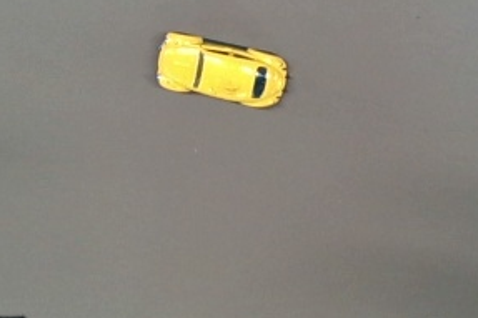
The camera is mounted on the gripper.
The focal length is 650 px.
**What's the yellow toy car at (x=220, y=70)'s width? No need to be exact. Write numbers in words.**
forty-five millimetres

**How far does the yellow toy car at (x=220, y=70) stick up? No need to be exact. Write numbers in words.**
thirty-eight millimetres

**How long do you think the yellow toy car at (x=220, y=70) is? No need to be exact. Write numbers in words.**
one hundred five millimetres

